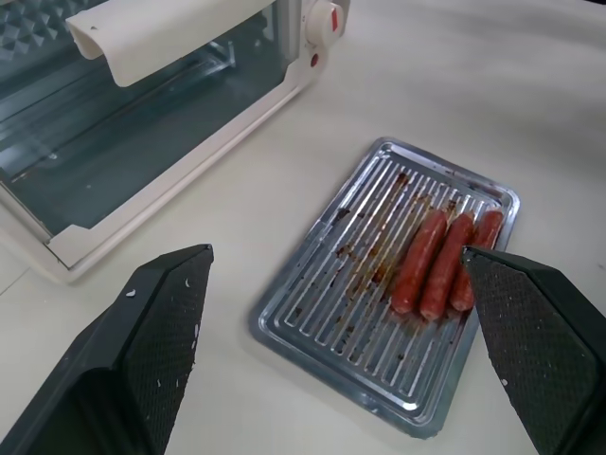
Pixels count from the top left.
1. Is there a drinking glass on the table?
No, there isn't.
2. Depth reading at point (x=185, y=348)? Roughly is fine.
81 millimetres
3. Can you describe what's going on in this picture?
A gripper with two black fingers is held over a pale surface where three sausages lie on a ridged metal tray beside a white toaster oven.
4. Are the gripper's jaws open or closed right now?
The gripper is open, with its two black fingers spread apart.
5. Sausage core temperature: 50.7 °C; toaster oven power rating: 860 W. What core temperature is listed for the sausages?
The listed core temperature of the sausages is 50.7 °C.
